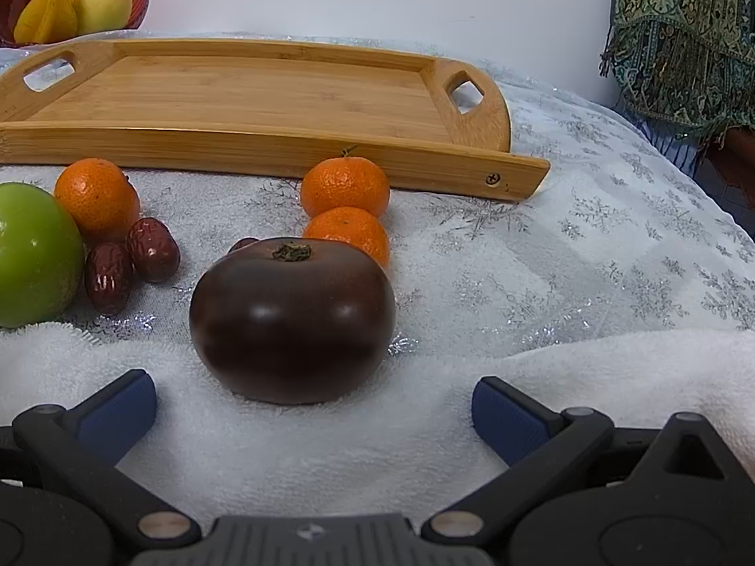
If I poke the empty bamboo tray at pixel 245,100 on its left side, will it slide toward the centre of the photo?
Yes
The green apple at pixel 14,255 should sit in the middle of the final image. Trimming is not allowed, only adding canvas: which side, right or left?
Left
